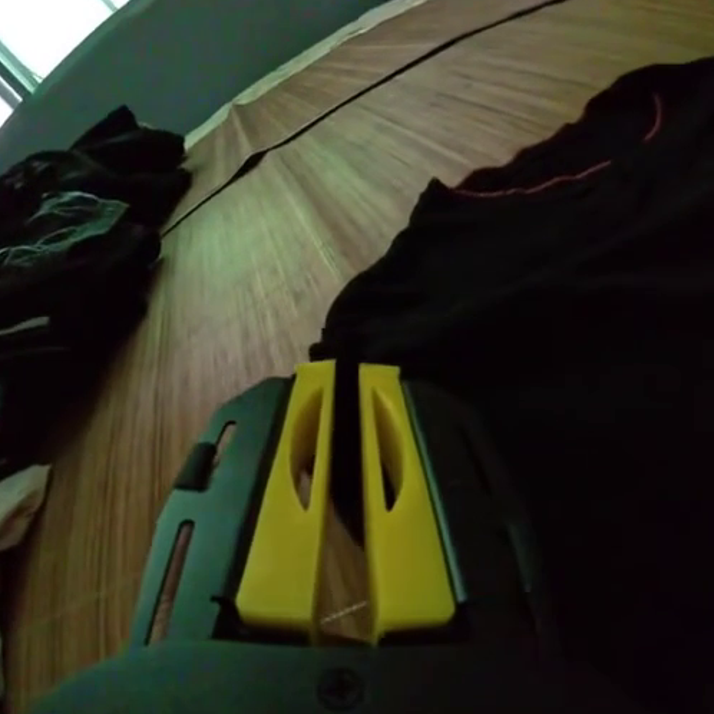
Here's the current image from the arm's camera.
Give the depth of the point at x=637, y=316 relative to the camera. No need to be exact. 0.15 meters.
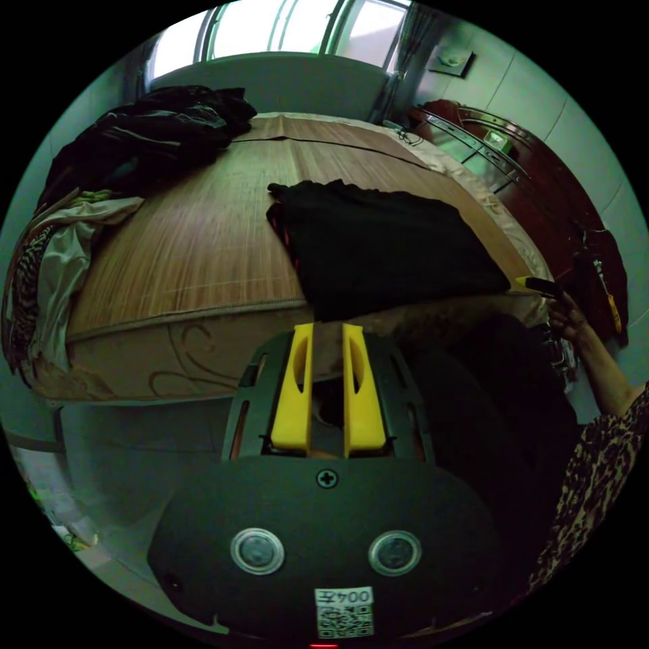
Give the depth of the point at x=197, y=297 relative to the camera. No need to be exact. 0.20 meters.
